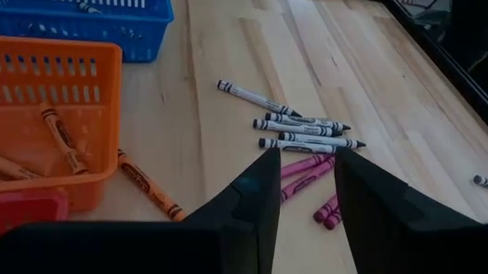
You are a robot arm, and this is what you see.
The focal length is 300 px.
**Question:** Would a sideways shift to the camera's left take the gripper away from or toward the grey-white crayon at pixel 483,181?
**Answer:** away from

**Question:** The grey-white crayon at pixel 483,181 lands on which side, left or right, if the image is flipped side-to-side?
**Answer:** left

